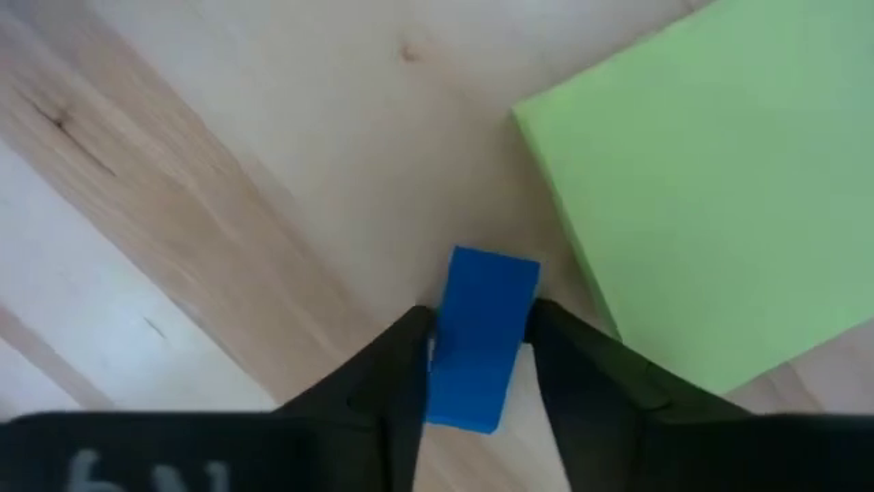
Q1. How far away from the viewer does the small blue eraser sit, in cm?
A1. 9.4

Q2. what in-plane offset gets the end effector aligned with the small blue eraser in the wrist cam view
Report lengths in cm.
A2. left 0.2, up 0.9

